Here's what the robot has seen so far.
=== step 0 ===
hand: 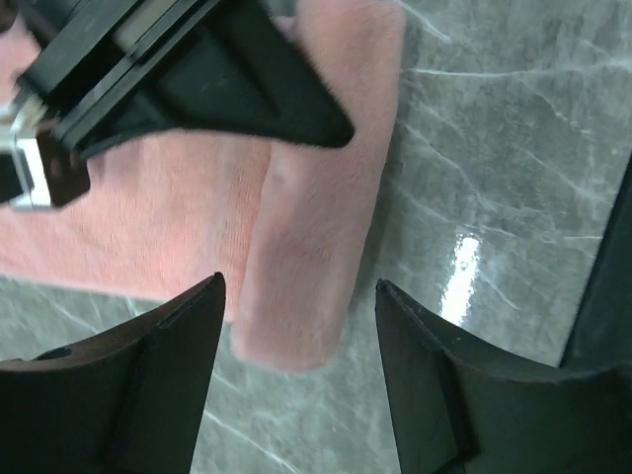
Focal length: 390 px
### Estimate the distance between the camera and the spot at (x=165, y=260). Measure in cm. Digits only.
26.1

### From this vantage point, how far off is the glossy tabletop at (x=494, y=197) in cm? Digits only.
21.6

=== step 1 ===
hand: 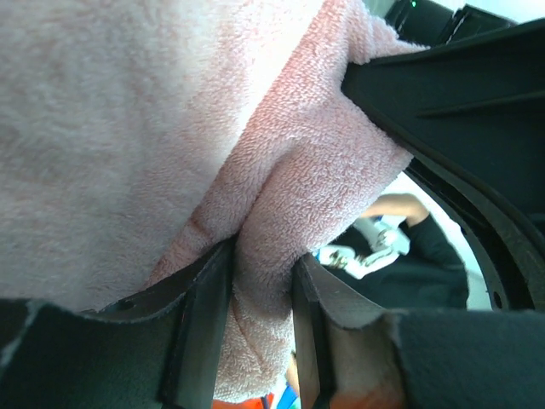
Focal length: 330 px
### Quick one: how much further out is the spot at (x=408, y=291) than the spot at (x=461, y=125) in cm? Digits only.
101.0

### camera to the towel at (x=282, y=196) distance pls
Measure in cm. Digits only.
12.2

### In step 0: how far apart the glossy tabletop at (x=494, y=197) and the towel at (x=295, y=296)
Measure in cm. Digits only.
12.4

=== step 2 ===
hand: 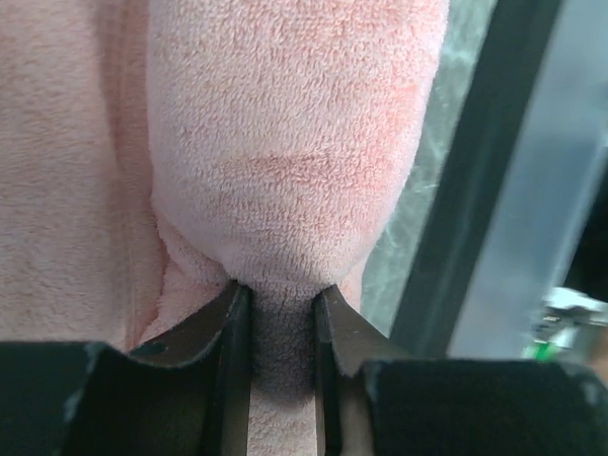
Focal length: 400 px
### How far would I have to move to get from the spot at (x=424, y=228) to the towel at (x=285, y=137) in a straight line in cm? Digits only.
21.9

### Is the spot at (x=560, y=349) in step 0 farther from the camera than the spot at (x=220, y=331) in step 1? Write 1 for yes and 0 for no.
1

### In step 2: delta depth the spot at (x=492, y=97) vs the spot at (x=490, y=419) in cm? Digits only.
28.3

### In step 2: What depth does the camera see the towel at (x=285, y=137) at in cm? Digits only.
10.6

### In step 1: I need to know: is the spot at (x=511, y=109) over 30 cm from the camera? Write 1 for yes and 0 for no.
0

